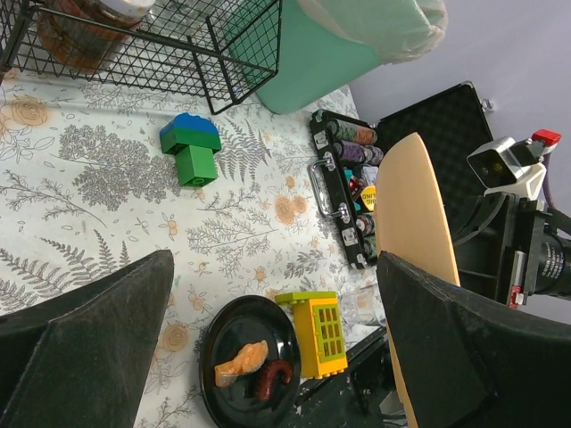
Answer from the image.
1. Can you tell how far the surface at <494, 383> is from the camera? Give it in centimeters. Say it as you would aloud.
seven centimetres
2. Can you tell how far the surface at <62, 335> is from the camera? Give it in centimeters. Say it as you would aloud.
seven centimetres
3. Can you tell how far the surface at <103, 308> is from the camera? Give it in centimeters. Say it as you would aloud.
nine centimetres
4. Can you tell how far the surface at <116, 294> is from the camera? Give it in centimeters. Say it as you would aloud.
ten centimetres
5. Can you tell how far the surface at <358, 366> is from the camera? Give it in centimeters. Say it as you would aloud.
fifty-five centimetres
